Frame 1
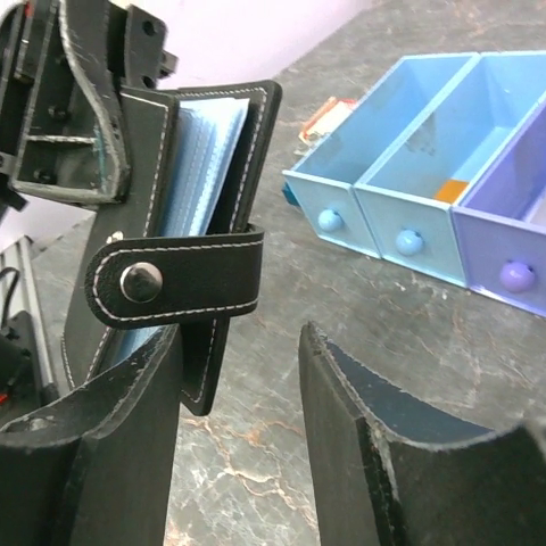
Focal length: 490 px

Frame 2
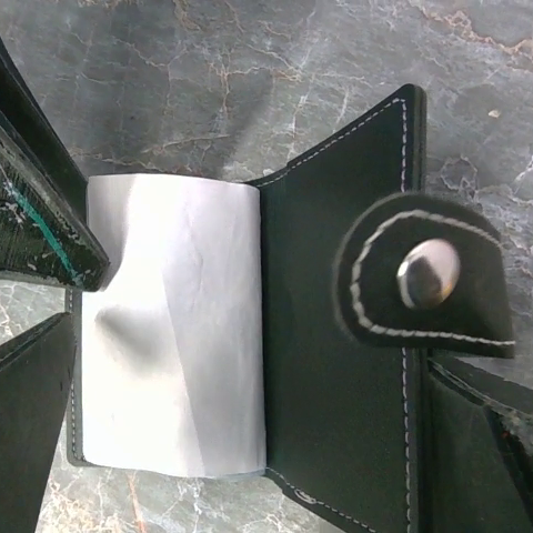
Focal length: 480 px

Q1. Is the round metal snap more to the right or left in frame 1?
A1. left

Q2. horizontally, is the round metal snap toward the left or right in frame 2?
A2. right

